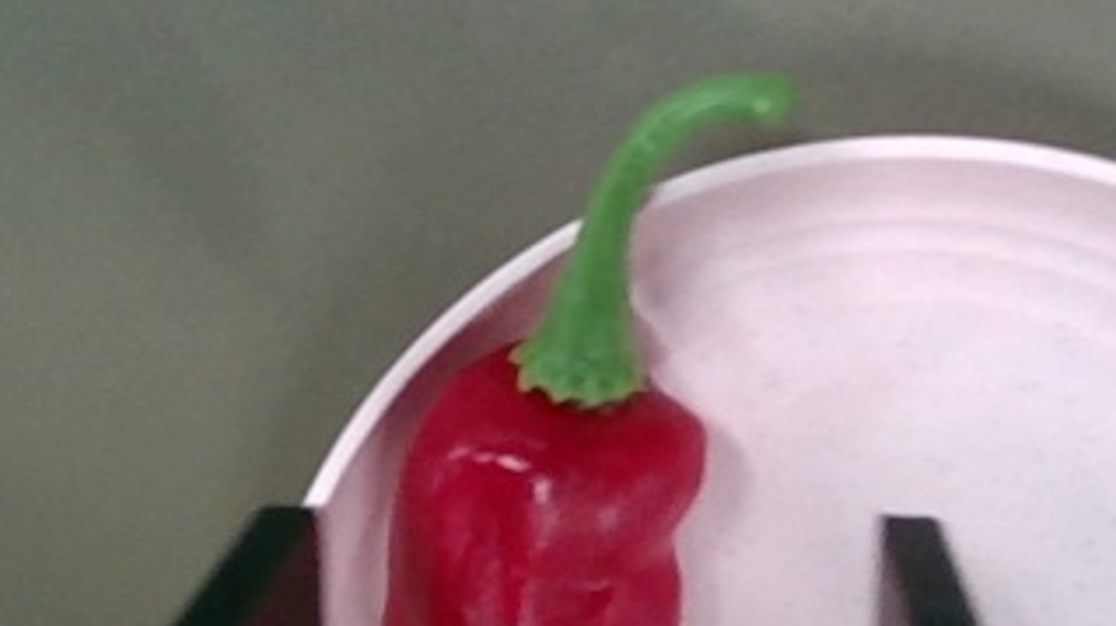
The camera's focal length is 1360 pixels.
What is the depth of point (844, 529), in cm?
21.3
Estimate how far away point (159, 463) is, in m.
0.231
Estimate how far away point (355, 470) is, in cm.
20.0
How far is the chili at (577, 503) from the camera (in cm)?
19.2
